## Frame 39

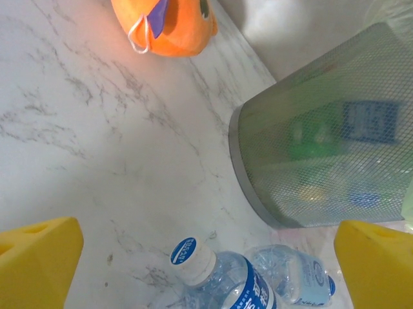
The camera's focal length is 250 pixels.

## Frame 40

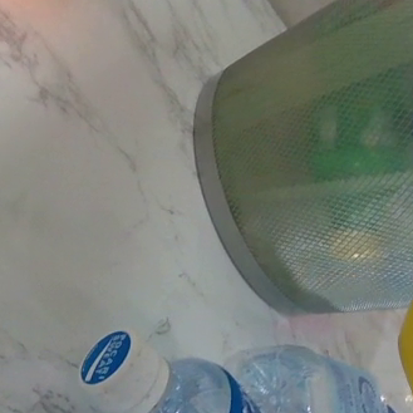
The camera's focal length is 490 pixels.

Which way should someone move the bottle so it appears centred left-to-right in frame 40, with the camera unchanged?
left
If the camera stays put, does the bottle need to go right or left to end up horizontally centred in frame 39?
left
